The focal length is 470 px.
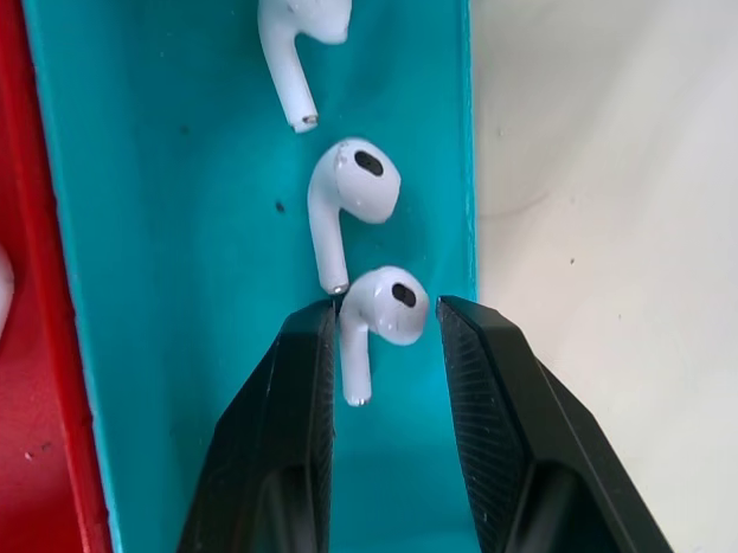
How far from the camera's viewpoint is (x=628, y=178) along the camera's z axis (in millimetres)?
130

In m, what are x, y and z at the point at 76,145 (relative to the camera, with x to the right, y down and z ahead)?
(-0.047, -0.021, 0.074)

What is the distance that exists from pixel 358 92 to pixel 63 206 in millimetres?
66

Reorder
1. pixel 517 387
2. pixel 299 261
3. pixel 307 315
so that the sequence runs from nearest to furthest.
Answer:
pixel 517 387
pixel 307 315
pixel 299 261

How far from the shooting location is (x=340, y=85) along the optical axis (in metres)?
0.11

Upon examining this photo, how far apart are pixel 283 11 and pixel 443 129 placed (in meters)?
0.04

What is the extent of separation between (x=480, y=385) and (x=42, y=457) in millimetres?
115

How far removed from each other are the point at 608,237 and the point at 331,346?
0.299ft

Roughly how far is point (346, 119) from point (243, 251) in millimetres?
39

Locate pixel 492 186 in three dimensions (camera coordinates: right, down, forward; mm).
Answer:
(33, -24, 125)

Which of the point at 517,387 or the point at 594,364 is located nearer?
the point at 517,387

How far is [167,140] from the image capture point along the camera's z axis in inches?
3.97

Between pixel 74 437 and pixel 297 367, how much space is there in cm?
4.3

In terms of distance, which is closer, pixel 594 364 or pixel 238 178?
pixel 238 178

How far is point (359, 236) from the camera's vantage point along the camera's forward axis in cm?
11.0

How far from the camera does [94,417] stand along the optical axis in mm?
78

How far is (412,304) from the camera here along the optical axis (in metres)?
0.10

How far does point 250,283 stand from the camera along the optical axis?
11.2 centimetres

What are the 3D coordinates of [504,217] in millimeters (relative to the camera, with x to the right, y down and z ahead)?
(36, -16, 127)

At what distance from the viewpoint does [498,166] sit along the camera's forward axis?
124 millimetres

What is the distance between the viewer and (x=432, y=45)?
10.9 cm

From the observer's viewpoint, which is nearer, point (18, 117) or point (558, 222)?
point (18, 117)

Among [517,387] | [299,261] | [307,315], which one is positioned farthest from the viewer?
[299,261]
